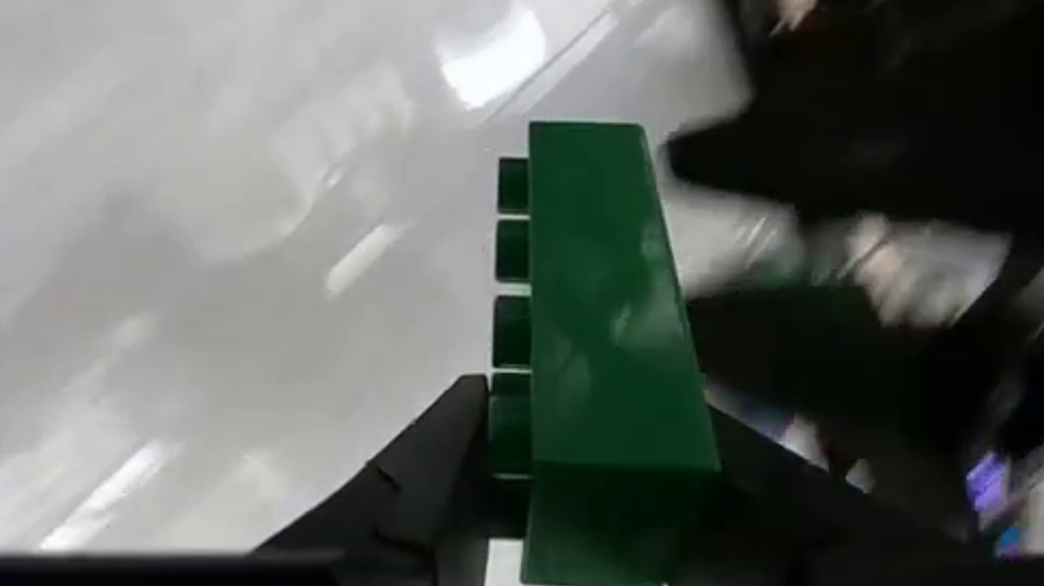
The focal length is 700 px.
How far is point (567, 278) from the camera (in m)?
0.088
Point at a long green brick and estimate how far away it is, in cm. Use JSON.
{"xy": [597, 393], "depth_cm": 7.7}
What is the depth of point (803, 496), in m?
0.069
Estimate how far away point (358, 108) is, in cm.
26.1
